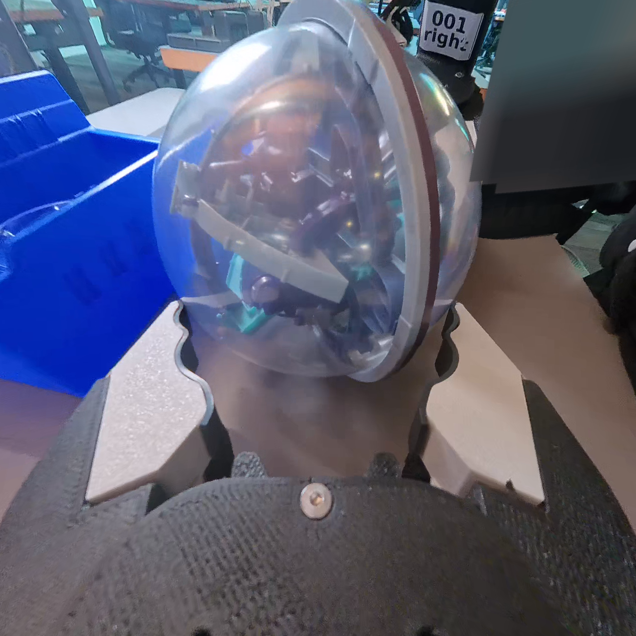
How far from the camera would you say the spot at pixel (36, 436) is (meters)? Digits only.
0.155
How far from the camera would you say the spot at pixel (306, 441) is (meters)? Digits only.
0.162
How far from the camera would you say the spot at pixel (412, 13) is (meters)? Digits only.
1.022
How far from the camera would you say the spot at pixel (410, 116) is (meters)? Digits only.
0.065
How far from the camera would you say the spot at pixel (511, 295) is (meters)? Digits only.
0.256
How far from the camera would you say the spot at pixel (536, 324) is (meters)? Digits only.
0.235
